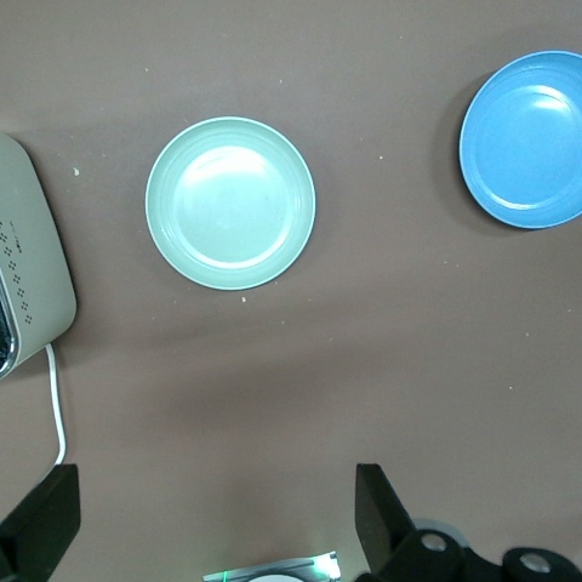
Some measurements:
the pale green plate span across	197 millimetres
